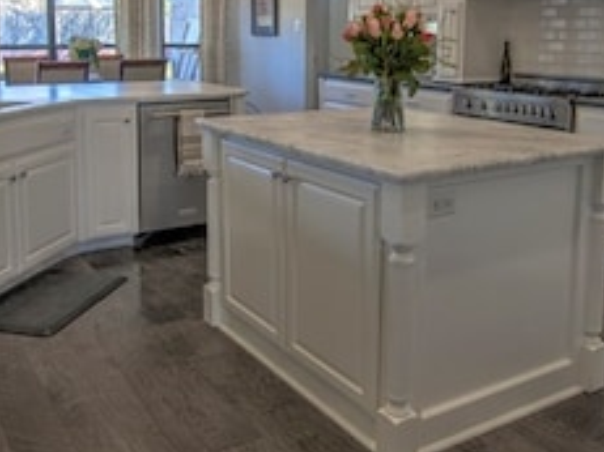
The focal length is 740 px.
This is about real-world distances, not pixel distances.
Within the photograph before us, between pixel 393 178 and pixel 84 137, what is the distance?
249 cm

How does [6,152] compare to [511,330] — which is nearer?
[511,330]

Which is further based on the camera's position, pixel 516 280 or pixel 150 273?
pixel 150 273

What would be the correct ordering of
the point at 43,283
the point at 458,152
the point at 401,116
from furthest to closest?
the point at 43,283 → the point at 401,116 → the point at 458,152

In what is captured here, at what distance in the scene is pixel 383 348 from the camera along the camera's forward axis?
7.56 feet

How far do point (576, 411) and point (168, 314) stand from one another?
1.73 metres

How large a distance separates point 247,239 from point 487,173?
3.47ft

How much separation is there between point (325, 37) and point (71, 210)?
3.58 m

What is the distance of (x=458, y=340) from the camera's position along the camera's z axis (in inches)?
94.2

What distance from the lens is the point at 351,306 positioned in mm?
2403

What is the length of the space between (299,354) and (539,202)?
979 millimetres

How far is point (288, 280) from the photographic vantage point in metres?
2.70

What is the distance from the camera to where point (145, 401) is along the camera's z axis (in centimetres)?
267

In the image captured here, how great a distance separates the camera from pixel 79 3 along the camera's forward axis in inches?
308

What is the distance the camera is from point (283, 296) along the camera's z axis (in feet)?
8.98

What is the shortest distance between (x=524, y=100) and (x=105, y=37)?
5.36 metres

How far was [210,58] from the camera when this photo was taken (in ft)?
26.0

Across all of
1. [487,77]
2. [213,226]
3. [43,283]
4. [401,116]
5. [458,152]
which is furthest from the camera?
[487,77]

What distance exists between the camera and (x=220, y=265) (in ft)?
10.6

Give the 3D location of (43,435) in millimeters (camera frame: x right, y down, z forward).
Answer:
(-826, 647, 2462)

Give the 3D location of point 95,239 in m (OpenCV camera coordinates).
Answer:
(-1.17, 0.05, 4.22)

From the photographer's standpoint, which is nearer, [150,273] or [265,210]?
[265,210]

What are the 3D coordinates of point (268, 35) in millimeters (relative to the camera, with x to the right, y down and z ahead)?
(-350, -1961, 7334)
